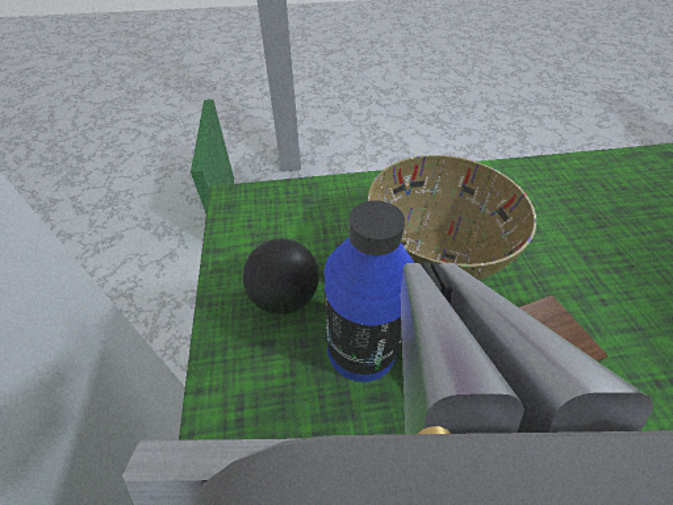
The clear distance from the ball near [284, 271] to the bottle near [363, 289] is 25 mm.
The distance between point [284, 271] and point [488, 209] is 216 mm.
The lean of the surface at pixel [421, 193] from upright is 29°.
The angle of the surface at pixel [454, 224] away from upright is 40°.
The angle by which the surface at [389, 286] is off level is 61°.
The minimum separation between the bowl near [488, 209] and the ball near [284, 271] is 57 mm.
